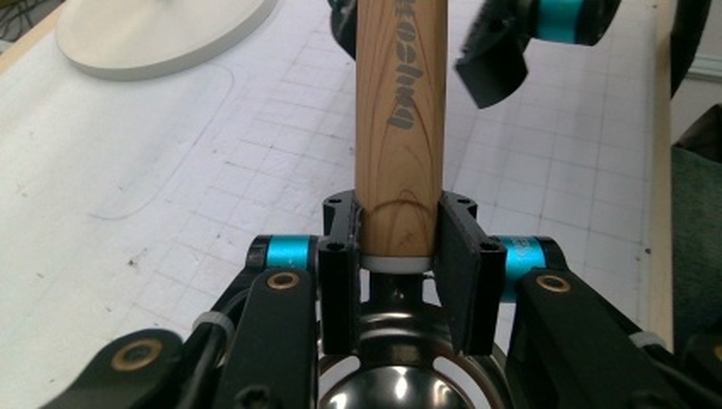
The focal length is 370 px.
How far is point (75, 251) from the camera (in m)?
0.220
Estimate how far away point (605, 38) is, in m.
0.253
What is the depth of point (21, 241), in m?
0.230
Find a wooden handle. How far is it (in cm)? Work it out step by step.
Location: (402, 24)
Edges: (356, 128), (443, 128)
Apparent size = 443 - 356 = 87 px
Physical size ≈ 2.0 cm
Depth = focal length * physical size / apparent size = 370 * 2.0 / 87 = 8.5 cm
